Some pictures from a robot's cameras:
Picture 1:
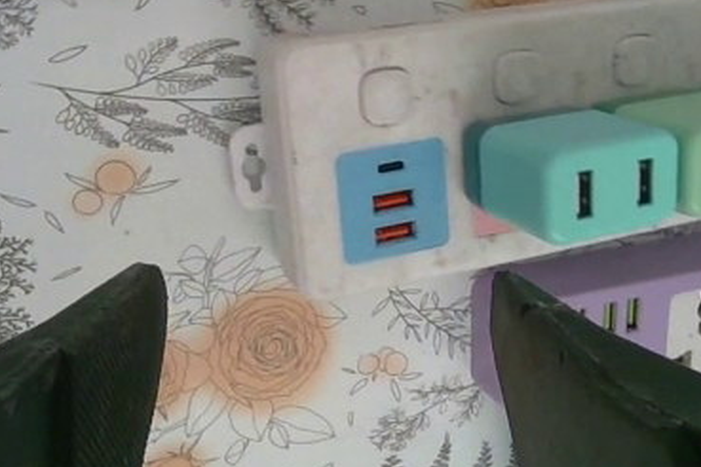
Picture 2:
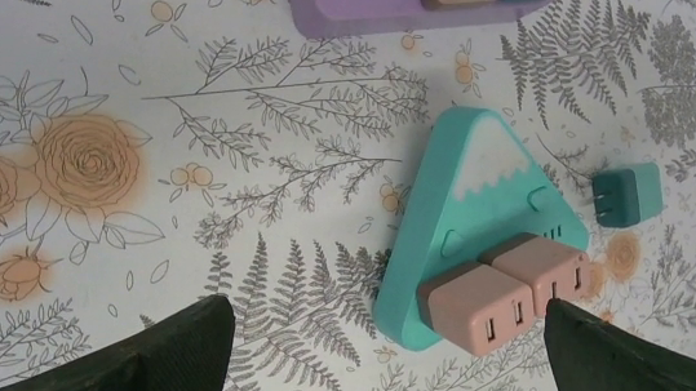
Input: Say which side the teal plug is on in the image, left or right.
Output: Right
